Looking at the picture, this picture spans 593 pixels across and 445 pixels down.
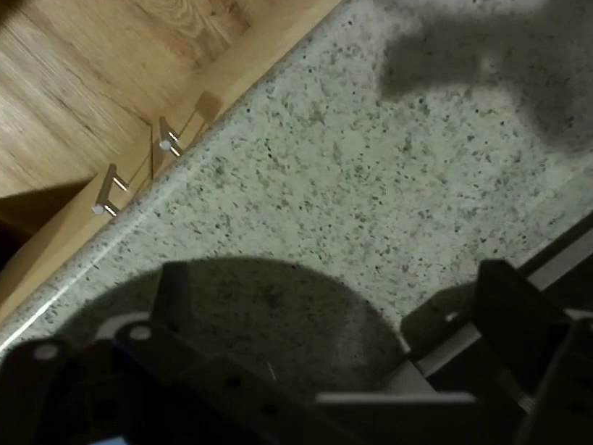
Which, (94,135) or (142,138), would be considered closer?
(142,138)

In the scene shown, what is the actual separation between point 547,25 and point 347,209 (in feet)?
0.602

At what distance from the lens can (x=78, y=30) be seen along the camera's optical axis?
1.072m

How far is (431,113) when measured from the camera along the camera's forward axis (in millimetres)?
382

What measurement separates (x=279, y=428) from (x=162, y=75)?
1.149 m

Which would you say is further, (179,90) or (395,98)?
(179,90)

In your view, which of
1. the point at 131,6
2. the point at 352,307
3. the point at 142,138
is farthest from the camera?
the point at 131,6

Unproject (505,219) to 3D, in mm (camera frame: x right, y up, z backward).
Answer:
(158, 2, -425)

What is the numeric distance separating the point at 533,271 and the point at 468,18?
19.9 centimetres

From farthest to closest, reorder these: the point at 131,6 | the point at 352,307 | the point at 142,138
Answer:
the point at 131,6, the point at 142,138, the point at 352,307

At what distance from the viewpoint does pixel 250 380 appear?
0.092 m

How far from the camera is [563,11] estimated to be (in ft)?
1.272

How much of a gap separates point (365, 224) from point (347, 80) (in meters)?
0.103

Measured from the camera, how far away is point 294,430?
8.0 cm

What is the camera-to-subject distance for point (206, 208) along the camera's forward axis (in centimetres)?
35.7

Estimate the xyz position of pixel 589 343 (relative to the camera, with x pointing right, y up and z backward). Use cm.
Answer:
(6.2, -2.6, -12.0)

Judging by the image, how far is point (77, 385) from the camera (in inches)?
3.99

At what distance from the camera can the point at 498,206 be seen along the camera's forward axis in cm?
41.9

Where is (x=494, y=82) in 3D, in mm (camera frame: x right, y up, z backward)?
(136, 97, -388)

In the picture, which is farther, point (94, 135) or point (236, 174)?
point (94, 135)

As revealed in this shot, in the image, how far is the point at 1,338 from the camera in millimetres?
349

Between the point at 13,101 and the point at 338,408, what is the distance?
1196mm

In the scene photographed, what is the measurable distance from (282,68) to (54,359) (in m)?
0.280
